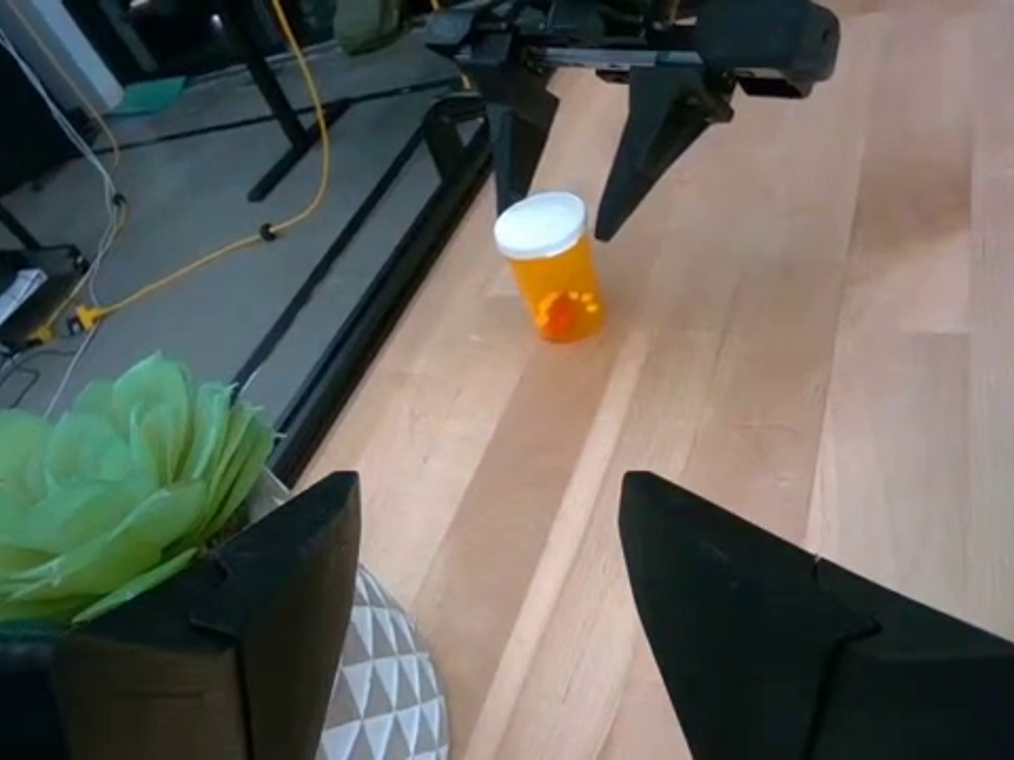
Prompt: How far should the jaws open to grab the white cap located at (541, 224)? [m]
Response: About 0.044 metres

